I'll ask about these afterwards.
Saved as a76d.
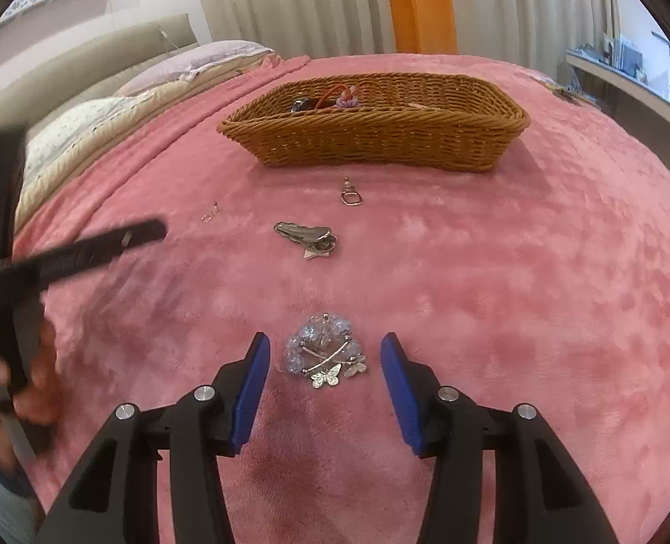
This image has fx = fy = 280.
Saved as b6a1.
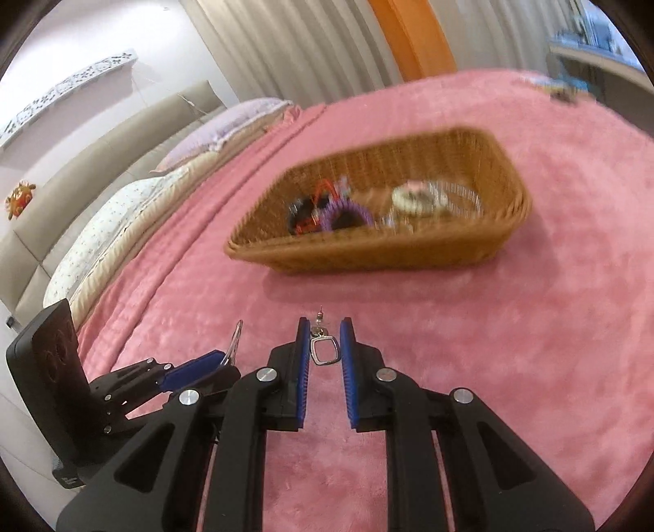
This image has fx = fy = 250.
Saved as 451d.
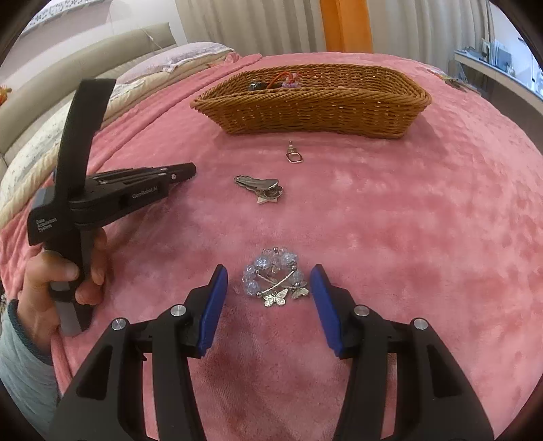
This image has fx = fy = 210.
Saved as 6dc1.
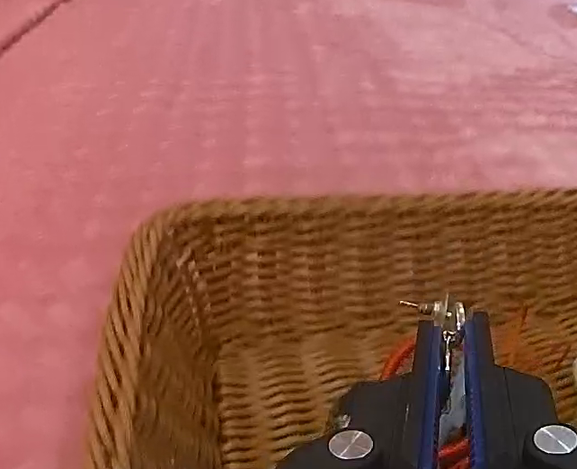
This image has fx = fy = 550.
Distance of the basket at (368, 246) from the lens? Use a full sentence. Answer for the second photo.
The range from the camera to the basket at (368, 246) is 17.0 cm.
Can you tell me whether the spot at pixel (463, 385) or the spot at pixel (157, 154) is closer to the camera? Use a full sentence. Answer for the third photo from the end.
Of the spot at pixel (463, 385) and the spot at pixel (157, 154), the camera is closer to the spot at pixel (463, 385).
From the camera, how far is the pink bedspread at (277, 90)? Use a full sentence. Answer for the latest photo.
The distance between the lens and the pink bedspread at (277, 90) is 49.4 cm.
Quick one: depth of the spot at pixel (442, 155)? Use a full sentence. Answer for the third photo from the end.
The spot at pixel (442, 155) lies at roughly 25.4 cm from the camera.
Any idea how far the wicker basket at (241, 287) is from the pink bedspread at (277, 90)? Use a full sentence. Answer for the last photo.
As the crow flies, the wicker basket at (241, 287) to the pink bedspread at (277, 90) is 29.4 cm.
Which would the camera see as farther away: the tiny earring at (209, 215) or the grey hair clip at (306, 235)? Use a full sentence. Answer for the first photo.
From the camera's viewpoint, the farther of the tiny earring at (209, 215) and the grey hair clip at (306, 235) is the tiny earring.
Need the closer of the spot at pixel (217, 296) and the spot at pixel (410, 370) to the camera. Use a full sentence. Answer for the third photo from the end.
Comparing how far the spot at pixel (217, 296) and the spot at pixel (410, 370) are from the camera, the nearer is the spot at pixel (410, 370).
